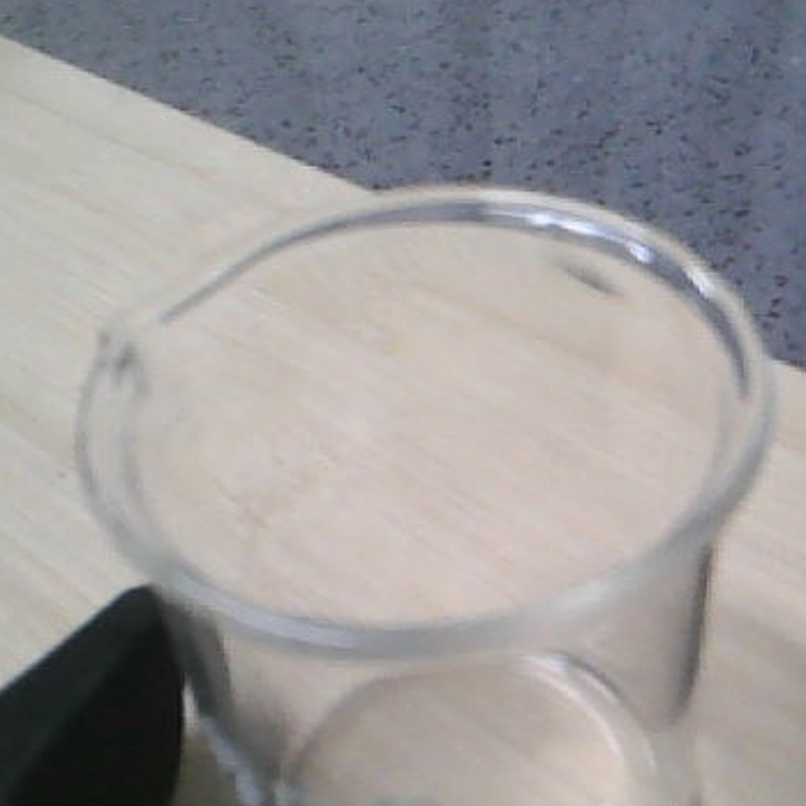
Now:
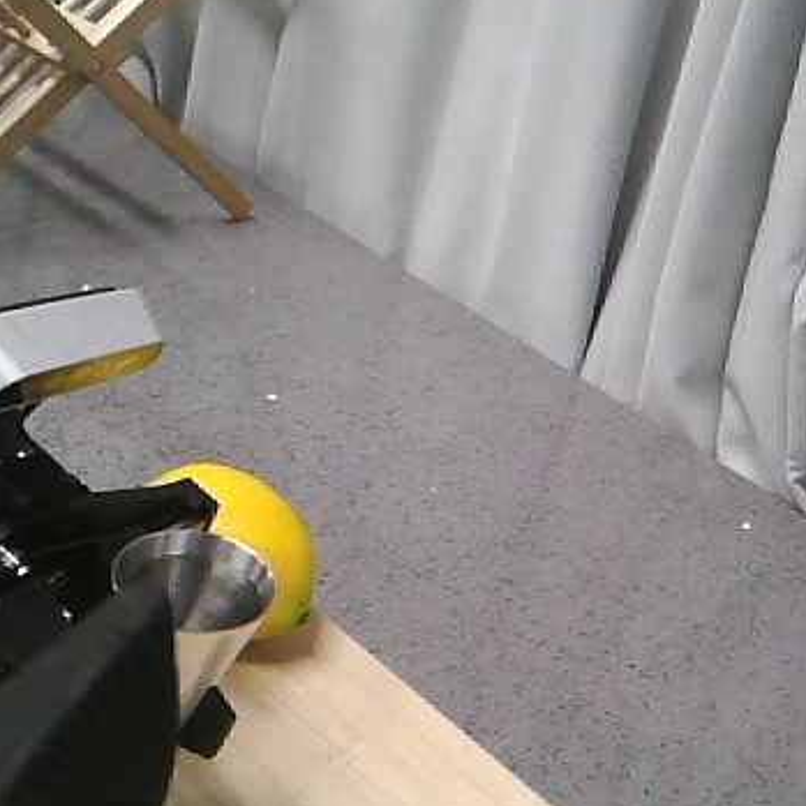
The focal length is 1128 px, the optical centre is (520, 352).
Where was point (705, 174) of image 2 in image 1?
out of view
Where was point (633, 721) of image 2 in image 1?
[485, 69]
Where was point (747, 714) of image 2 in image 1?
[694, 35]
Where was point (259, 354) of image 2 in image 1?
out of view
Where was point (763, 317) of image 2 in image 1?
out of view
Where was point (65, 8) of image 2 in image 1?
out of view
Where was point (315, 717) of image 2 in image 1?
out of view
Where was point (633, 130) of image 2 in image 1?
out of view
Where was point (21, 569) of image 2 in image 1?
out of view
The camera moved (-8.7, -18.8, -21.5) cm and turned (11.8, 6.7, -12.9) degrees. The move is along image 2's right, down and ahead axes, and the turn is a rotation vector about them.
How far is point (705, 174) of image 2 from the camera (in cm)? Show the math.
In image 1: out of view, so can't triangulate
Estimated depth ≈ 69.5 cm
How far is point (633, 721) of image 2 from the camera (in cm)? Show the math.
In image 1: (485, 69)
Lens distortion: small
Corrected for the turn = (485, 69) rotated by (-11.8, -6.7, 12.9) degrees = (393, 289)
Shift in y = 289 − 721 = -432 px
Pixels from centre = 289 − 352 = -63 px
Depth = (focal length × move down − pixels from centre × move ahead) / shift = (1128 × (-18.8) − (-63) × (-21.5)) / (-432) = (-21206.4 − 1354.5) / (-432) = -22560.9 / (-432) = 52.2 cm
